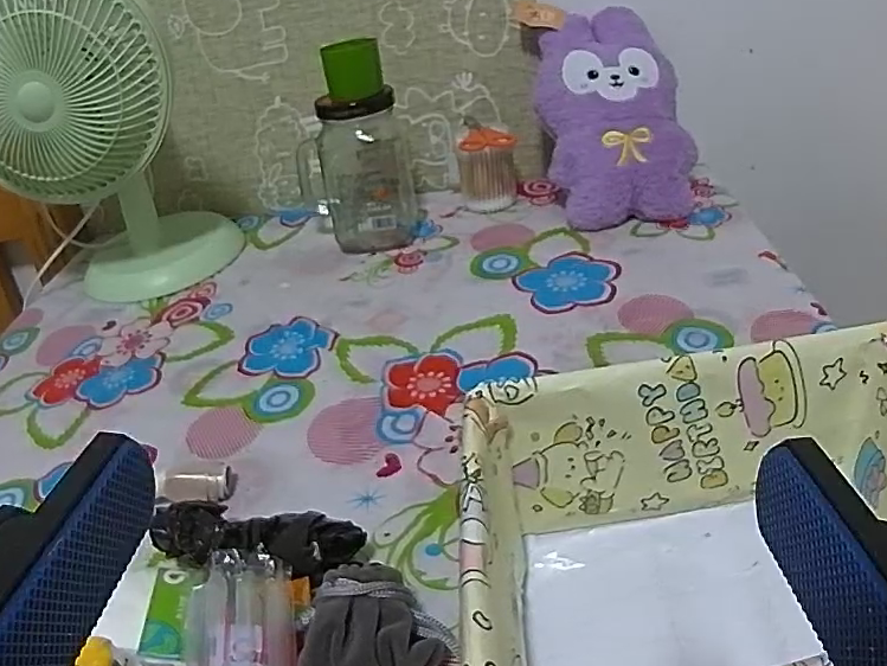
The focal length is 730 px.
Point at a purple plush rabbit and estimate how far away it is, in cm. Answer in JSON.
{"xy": [608, 83], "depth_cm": 64.3}
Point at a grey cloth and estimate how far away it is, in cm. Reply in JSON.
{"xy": [371, 645], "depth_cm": 25.1}
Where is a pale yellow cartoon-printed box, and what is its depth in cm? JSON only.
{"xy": [660, 436], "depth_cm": 29.4}
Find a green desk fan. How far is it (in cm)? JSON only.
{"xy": [55, 72], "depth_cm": 50.7}
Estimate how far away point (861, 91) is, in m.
0.739
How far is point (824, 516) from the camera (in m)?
0.087
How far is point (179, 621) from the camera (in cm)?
26.7
